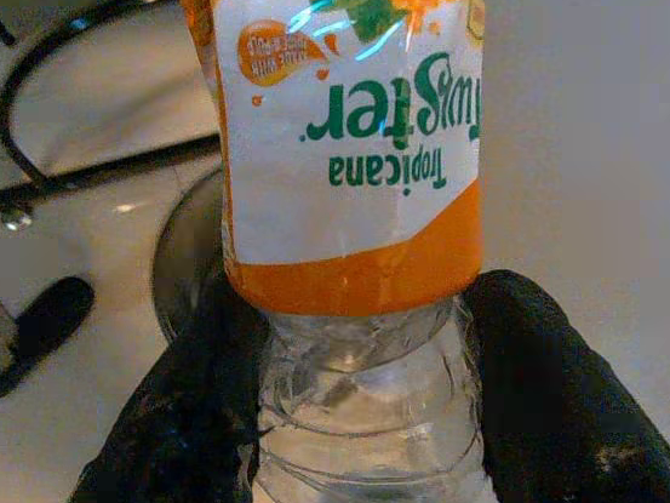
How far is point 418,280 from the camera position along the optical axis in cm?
6.8

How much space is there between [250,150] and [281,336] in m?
0.029

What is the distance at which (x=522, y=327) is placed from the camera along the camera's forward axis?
72 millimetres

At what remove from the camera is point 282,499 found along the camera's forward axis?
92mm

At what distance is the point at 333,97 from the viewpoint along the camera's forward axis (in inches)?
2.39

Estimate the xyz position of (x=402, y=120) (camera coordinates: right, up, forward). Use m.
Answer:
(0.009, 0.016, 0.062)

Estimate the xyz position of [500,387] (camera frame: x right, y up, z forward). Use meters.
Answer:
(0.026, -0.021, 0.076)

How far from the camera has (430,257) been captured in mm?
68

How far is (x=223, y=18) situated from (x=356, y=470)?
7.4 cm

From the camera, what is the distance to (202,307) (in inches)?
2.91

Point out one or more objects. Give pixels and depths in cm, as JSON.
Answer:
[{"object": "emptied orange-labelled bottle", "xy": [348, 137], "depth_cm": 6.2}]

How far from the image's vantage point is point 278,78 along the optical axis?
61mm

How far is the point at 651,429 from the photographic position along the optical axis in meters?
0.061

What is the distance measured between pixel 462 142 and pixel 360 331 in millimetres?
30

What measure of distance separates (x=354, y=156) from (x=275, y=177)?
1.0cm

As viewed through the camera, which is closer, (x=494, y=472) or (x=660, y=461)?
(x=660, y=461)
